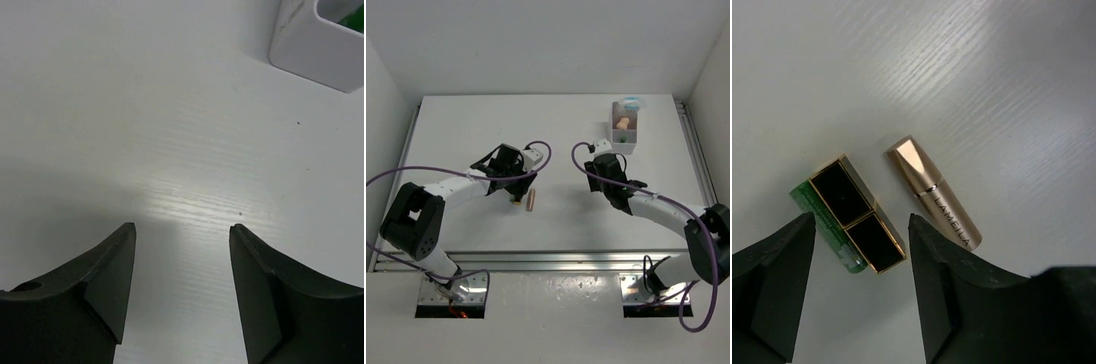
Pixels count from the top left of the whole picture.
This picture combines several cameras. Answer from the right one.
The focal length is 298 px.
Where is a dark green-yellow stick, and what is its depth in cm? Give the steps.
Pixel: (828, 225)
Edge pixels: (797, 185), (862, 271)
Size in the image = sqrt((862 - 797)^2 + (271 - 185)^2) = 108 px
Real size ≈ 6.9 cm
Distance from the camera = focal length * real size / size in the image = 298 * 6.9 / 108 = 19.0 cm
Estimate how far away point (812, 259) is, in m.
0.209
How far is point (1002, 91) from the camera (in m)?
0.179
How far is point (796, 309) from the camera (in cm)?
11.6
